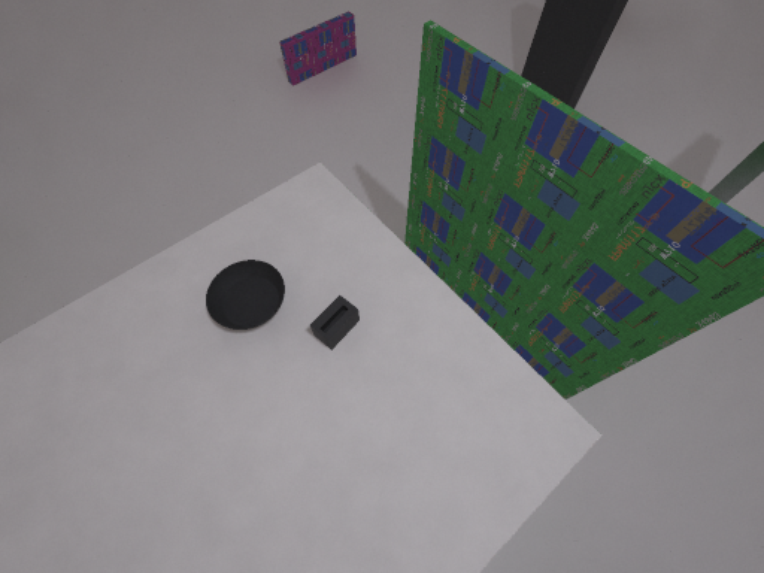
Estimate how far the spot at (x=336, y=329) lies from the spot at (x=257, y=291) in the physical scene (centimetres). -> 18.5 cm
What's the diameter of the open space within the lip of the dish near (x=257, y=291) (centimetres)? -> 13.4 cm
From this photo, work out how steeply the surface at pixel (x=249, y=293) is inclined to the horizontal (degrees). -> 0°
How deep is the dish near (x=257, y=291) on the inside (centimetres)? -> 3.1 cm
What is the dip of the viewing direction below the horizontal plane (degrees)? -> 62°
